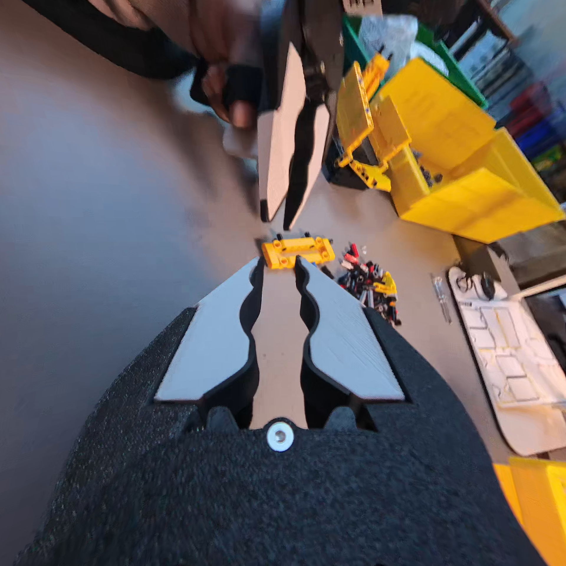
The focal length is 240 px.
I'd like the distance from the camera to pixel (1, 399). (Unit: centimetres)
approximately 10.4 cm
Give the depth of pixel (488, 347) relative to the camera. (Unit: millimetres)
approximately 292 mm
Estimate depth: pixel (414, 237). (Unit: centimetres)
approximately 33.5 cm
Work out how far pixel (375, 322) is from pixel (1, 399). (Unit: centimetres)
approximately 16.2 cm
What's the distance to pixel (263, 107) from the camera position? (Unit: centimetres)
approximately 14.3 cm
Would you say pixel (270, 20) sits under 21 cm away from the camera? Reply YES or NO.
YES
